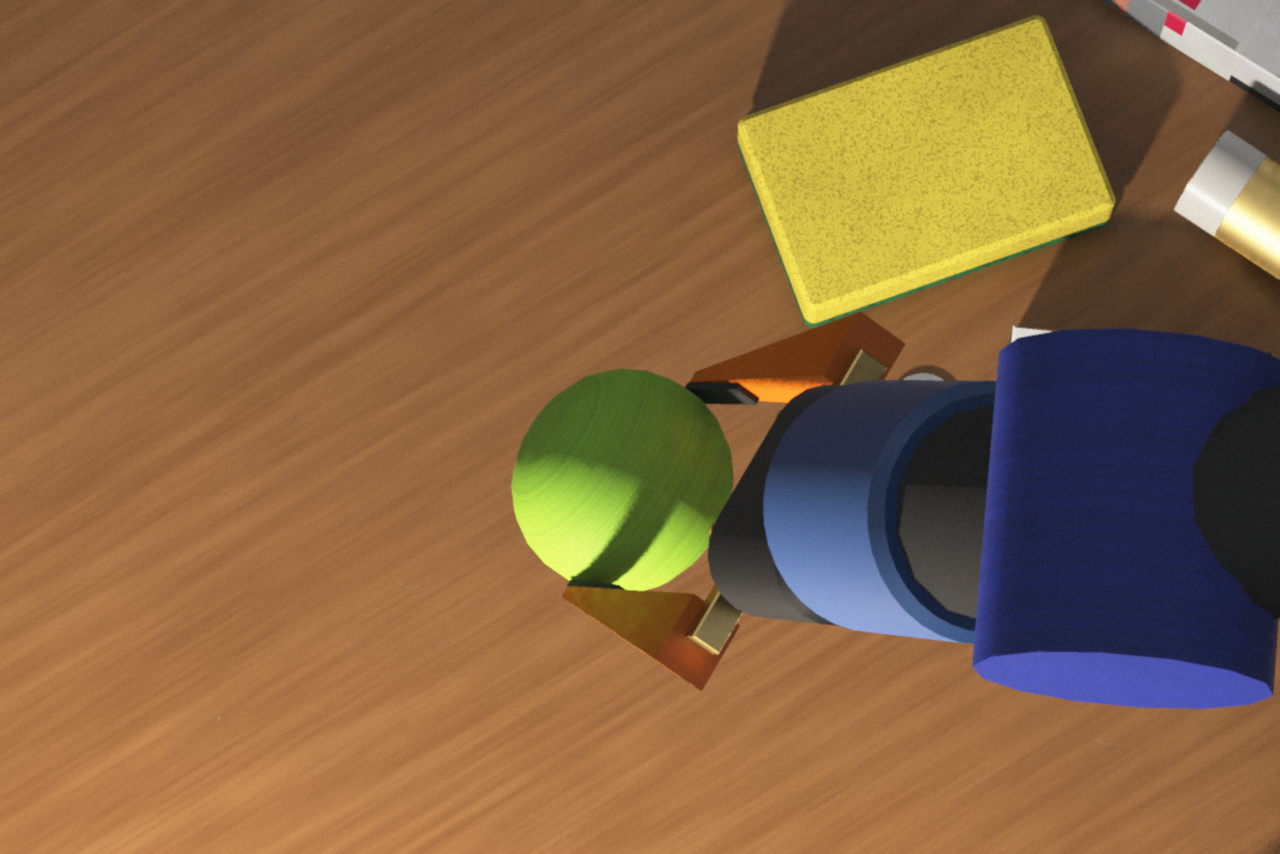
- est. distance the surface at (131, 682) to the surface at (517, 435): 0.5 feet.
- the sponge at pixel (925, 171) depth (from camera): 5.6 feet.
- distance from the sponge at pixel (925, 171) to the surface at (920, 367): 0.2 feet.
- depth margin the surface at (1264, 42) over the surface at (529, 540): 1.1 feet.
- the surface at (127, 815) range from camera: 5.5 feet.
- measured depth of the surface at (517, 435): 5.6 feet.
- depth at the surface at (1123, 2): 5.7 feet.
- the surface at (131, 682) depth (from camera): 5.6 feet.
